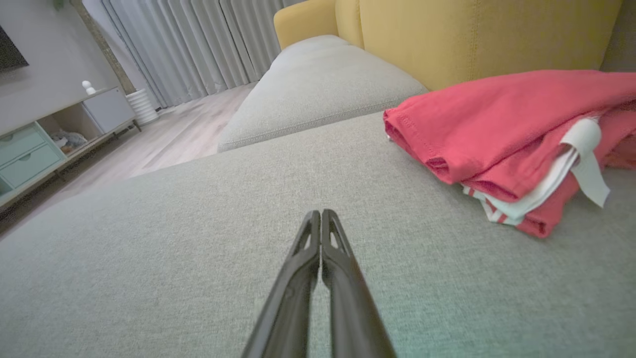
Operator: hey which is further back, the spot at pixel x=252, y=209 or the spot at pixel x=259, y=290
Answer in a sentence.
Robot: The spot at pixel x=252, y=209, it's more distant.
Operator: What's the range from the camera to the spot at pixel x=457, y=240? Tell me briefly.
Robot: About 165 mm from the camera.
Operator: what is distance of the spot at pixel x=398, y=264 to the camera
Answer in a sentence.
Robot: It's 162 mm away.
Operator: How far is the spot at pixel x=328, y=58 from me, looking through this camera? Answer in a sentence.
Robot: The camera is 984 mm from the spot at pixel x=328, y=58.
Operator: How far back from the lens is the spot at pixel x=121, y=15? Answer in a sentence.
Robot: That's 2902 mm.
